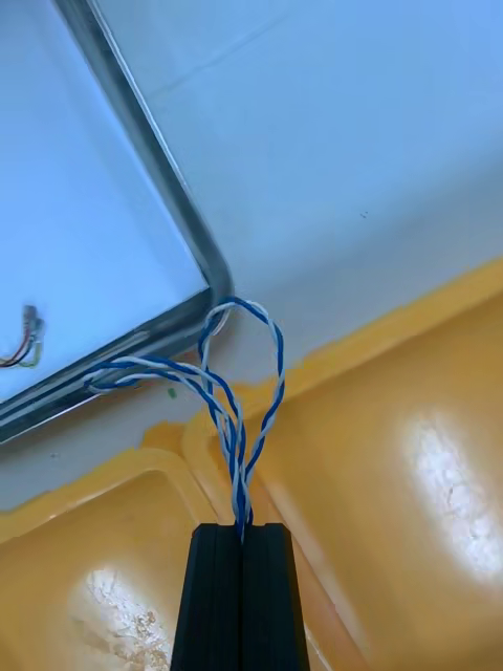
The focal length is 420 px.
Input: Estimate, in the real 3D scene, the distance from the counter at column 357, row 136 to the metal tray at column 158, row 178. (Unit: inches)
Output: 5.6 inches
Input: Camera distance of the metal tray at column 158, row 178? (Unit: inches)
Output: 11.4 inches
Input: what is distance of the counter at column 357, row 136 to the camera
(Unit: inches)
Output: 11.1 inches
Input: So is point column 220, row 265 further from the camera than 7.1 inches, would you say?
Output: Yes
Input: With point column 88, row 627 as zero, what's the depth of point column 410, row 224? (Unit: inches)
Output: -2.2 inches
